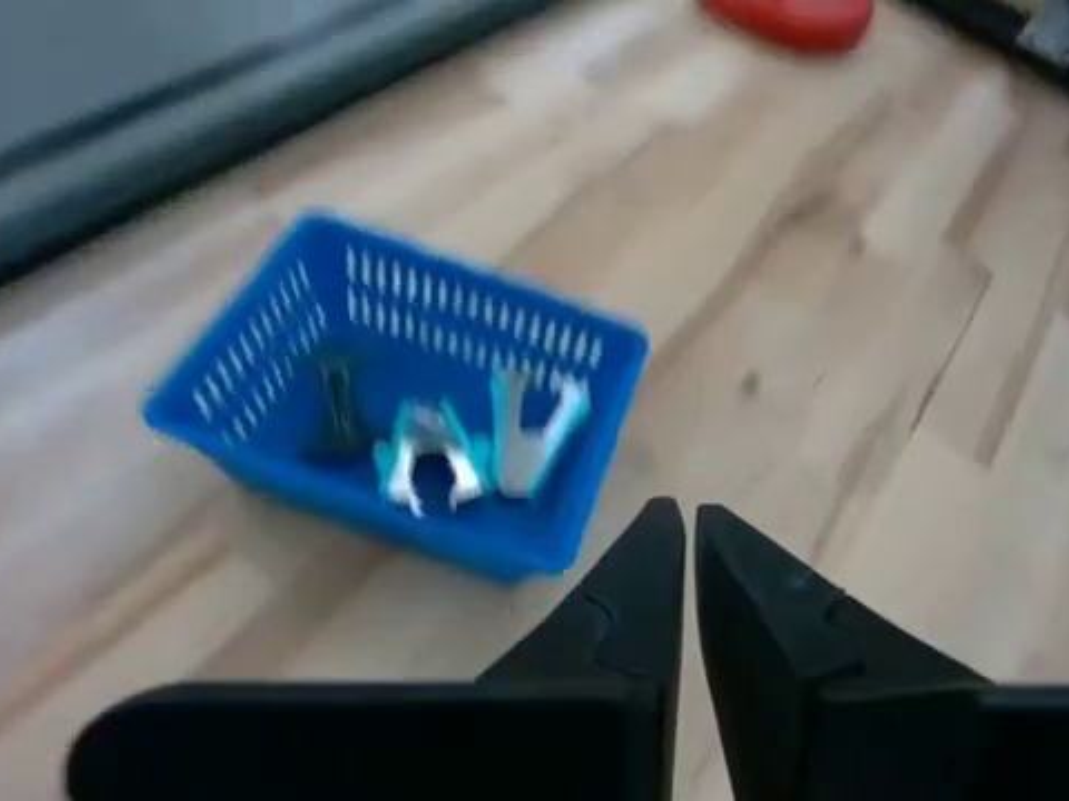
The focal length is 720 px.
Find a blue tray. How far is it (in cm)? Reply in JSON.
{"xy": [352, 292], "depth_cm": 32.1}
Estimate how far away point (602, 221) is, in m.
0.427
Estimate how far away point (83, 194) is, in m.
0.356
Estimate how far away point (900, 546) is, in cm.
35.6
